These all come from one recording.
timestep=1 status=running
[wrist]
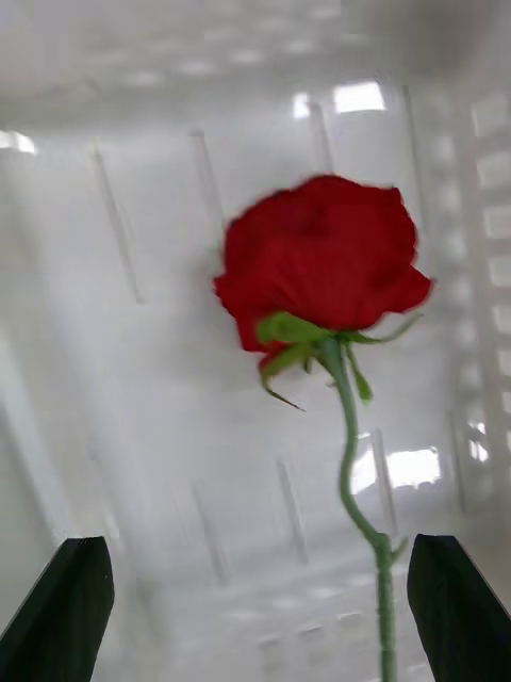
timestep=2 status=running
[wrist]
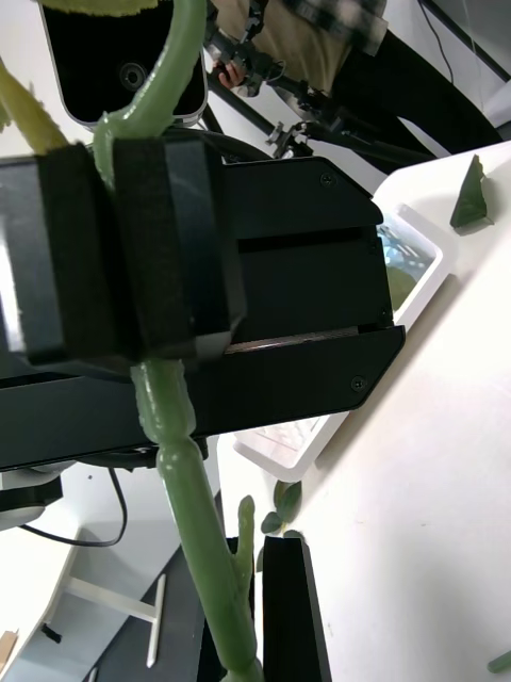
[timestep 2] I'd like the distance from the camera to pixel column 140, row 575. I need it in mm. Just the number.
2996
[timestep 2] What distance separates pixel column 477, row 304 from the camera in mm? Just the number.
449
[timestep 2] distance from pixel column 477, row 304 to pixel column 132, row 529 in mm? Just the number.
2941
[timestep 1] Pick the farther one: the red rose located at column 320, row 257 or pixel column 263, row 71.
pixel column 263, row 71
